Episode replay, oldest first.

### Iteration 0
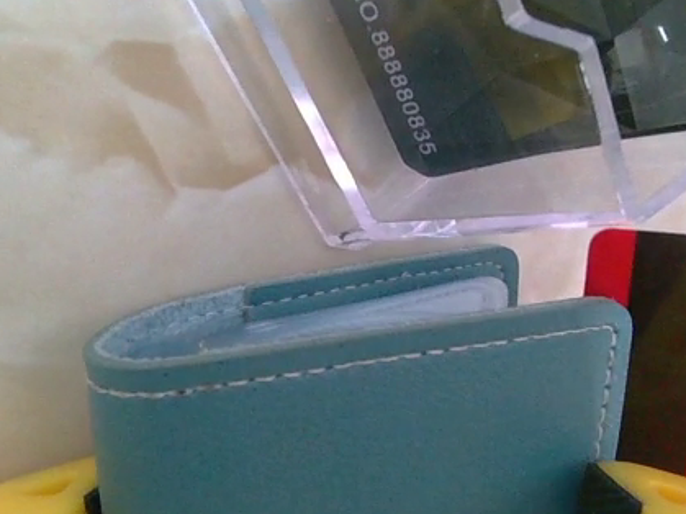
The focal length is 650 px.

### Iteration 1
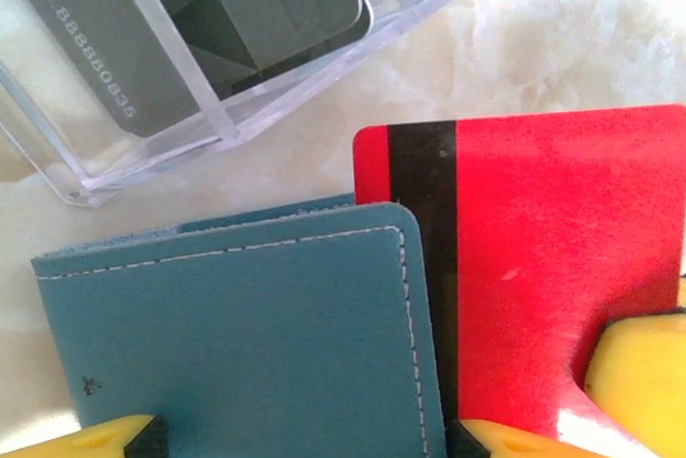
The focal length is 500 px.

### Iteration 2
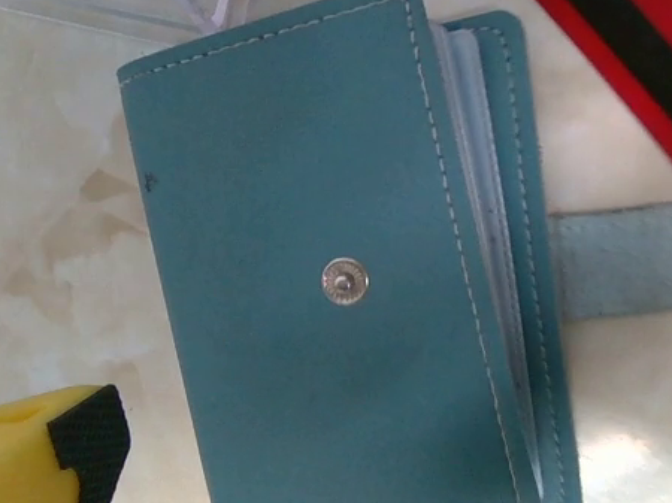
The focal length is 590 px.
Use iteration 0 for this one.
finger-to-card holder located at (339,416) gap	2.7 centimeters.
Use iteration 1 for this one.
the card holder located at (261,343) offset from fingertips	Left by 0.8 centimeters, up by 2.2 centimeters, back by 0.0 centimeters.
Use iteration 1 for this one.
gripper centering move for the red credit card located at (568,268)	Right by 4.3 centimeters, up by 3.4 centimeters.
